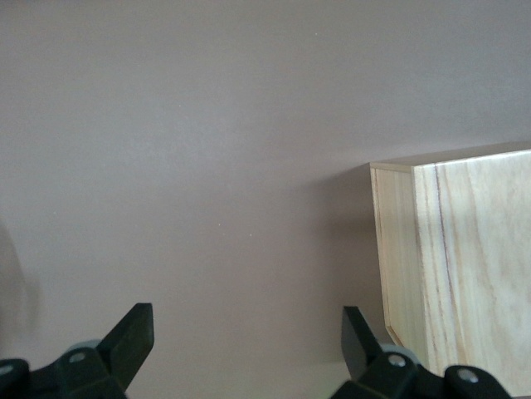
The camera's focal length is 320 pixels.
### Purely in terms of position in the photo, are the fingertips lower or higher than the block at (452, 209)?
Lower.

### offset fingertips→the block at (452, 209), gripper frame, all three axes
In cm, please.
25.0cm to the right; 3.1cm up; 25.5cm forward.

